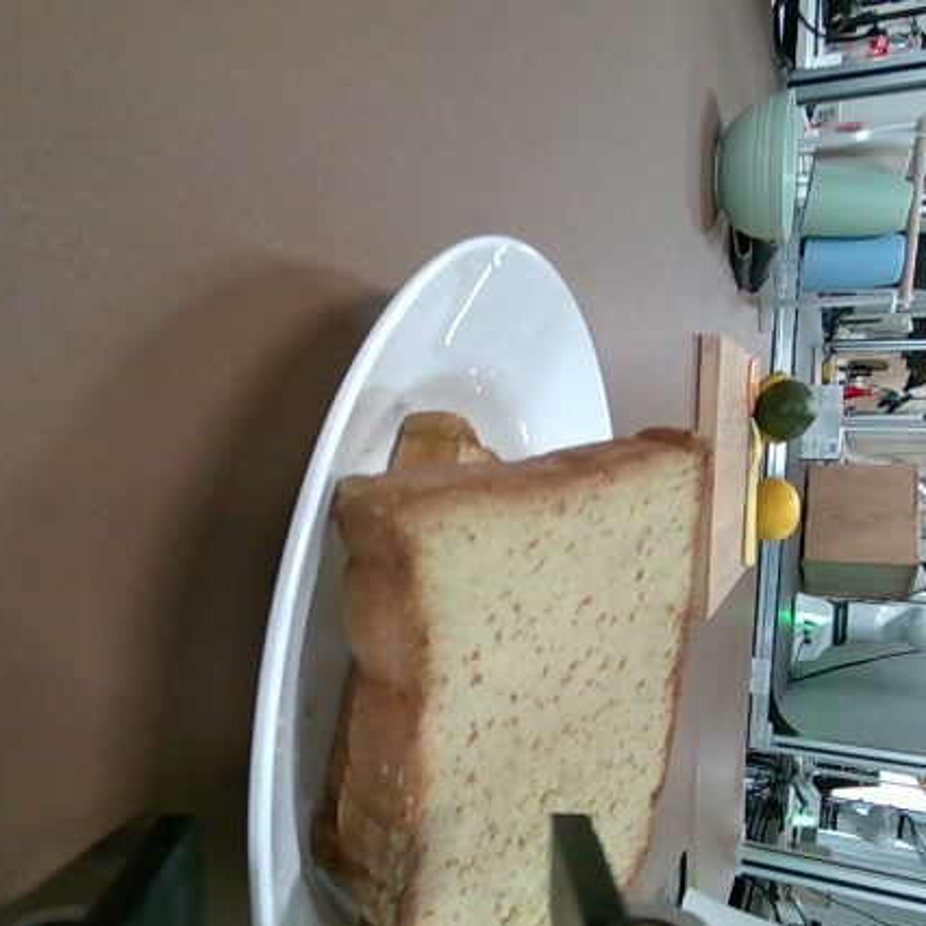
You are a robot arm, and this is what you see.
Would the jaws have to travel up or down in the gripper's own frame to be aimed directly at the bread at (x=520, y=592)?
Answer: For pointing at the bread at (x=520, y=592), the required vertical shift in the end effector's frame is up.
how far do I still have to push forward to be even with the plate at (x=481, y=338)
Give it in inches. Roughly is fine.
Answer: 3 inches forward.
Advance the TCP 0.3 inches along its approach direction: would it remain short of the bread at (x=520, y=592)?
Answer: yes
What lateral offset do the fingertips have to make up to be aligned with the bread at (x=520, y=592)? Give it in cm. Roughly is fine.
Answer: Something like 3 centimeters to the right.
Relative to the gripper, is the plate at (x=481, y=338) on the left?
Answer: no
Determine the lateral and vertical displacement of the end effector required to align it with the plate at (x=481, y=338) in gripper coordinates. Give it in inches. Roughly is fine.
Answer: Go 1 inch to the right and 4 inches up.
